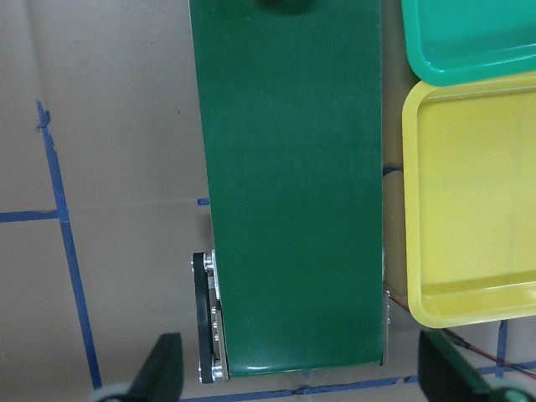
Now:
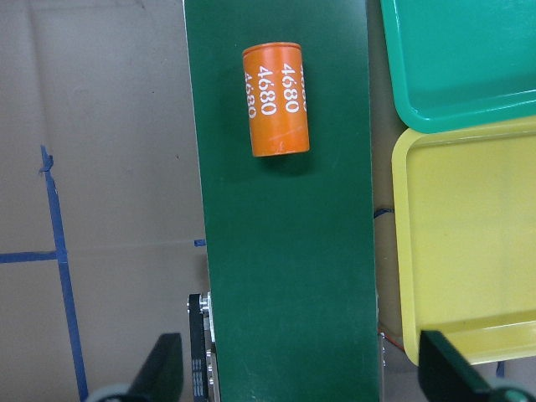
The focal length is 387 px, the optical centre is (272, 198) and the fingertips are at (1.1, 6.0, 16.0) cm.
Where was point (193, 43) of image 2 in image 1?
out of view
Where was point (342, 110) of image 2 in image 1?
[353, 61]
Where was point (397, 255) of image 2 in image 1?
[404, 214]
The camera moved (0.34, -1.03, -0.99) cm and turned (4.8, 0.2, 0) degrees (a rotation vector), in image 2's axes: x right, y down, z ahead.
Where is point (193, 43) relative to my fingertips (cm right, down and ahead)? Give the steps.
In image 1: out of view, so can't triangulate
Depth by eye ≈ 31.0 cm
Right of the camera = (x − centre x) × depth ÷ focal length = (193 − 272) × 31.0 ÷ 387 = -6.3 cm
Down from the camera = (y − centre y) × depth ÷ focal length = (43 − 198) × 31.0 ÷ 387 = -12.4 cm
From the fingertips = (right, down, depth) − fingertips = (-6.3, -12.4, 31.0) − (1.1, 6.0, 16.0) = (-7.4, -18.4, 15.0) cm
Between the fingers? no
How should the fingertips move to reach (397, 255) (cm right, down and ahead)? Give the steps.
In image 1: (404, 214)
Lens distortion: small
Corrected for the turn = (404, 214) rotated by (-4.8, -0.2, 0) degrees = (403, 247)
Disparity in y = 247 − 255 = -8 px, too small to triangulate
Depth by eye ≈ 39.3 cm
Right of the camera = (x − centre x) × depth ÷ focal length = (397 − 272) × 39.3 ÷ 387 = 12.7 cm
Down from the camera = (y − centre y) × depth ÷ focal length = (255 − 198) × 39.3 ÷ 387 = 5.8 cm
From the fingertips = (right, down, depth) − fingertips = (12.7, 5.8, 39.3) − (1.1, 6.0, 16.0) = (11.6, -0.2, 23.3) cm
Between the fingers? no
